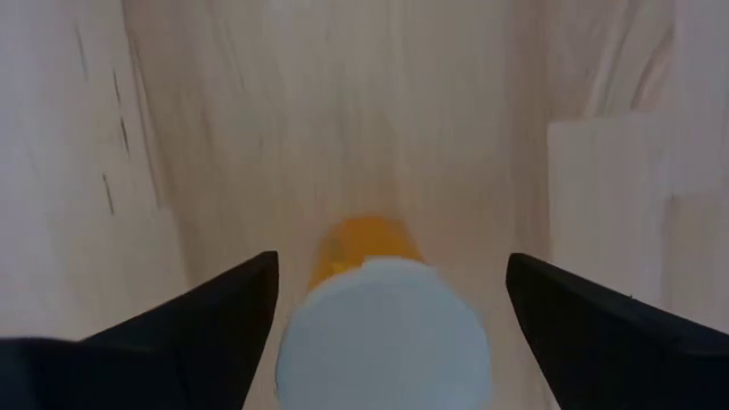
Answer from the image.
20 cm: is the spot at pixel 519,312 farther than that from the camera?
no
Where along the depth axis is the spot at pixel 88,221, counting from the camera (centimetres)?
13.2 cm
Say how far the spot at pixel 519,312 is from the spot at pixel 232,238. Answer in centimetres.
10.1 cm
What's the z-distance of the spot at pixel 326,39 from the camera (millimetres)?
125 mm
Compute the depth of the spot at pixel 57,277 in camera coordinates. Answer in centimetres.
13.6 cm
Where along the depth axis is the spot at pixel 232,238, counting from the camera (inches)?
5.4 in
